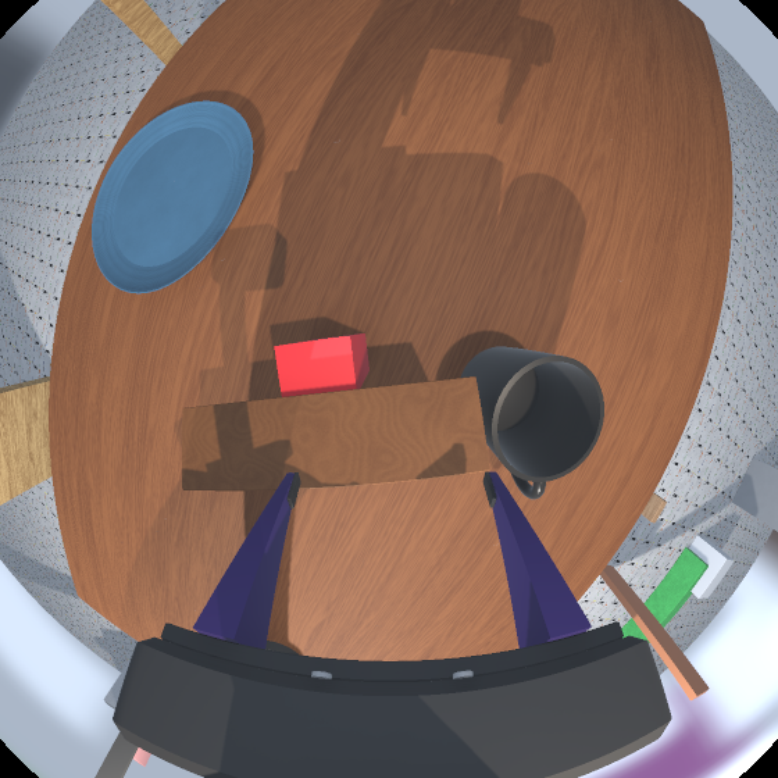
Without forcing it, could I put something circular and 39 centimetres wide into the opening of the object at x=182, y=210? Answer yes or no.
No.
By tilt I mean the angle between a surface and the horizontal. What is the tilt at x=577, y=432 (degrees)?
90
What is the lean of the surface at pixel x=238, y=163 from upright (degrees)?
67
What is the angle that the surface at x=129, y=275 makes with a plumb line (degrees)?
66
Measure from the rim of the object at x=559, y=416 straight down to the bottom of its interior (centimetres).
10
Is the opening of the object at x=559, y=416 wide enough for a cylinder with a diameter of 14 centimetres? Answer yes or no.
No.
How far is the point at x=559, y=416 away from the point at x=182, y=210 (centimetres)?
41
